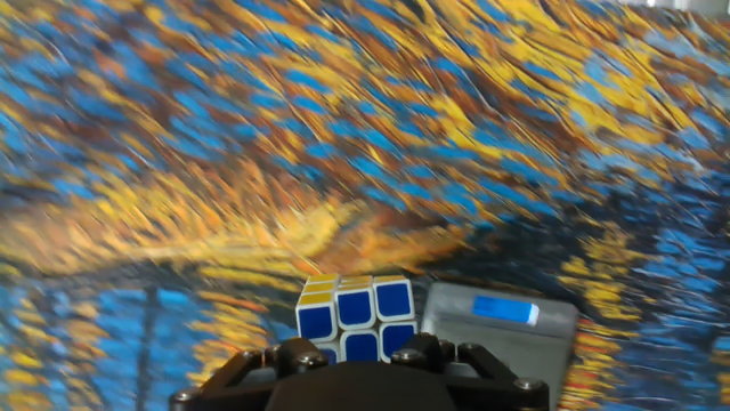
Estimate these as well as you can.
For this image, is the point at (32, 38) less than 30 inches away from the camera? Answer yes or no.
yes
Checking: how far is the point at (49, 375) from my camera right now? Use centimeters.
37.5 centimeters
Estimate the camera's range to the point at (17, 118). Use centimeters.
35.0 centimeters
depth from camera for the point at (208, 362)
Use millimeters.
364 millimeters
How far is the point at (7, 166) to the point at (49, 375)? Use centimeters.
15.2 centimeters
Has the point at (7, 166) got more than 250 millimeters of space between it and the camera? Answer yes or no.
yes
